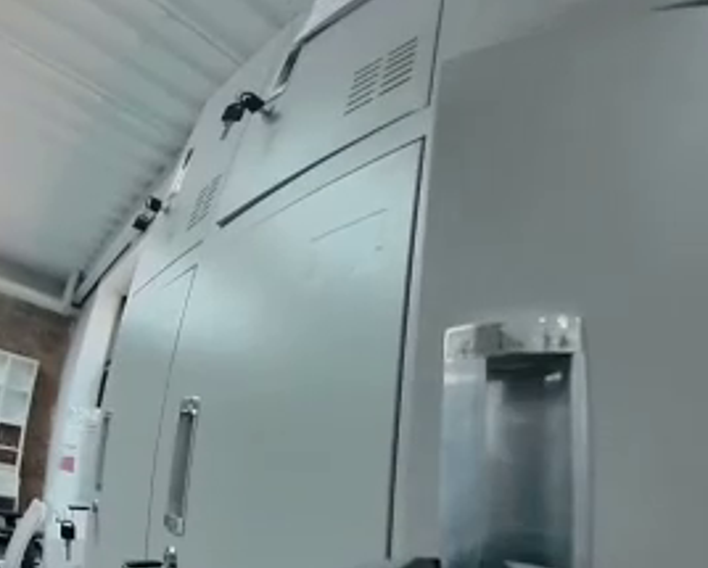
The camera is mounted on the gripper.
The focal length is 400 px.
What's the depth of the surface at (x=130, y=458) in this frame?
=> 41.0 cm
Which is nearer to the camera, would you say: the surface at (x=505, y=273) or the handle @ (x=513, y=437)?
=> the handle @ (x=513, y=437)
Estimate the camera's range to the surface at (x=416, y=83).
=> 27.9 cm
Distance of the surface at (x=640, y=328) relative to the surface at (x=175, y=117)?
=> 274.7 cm
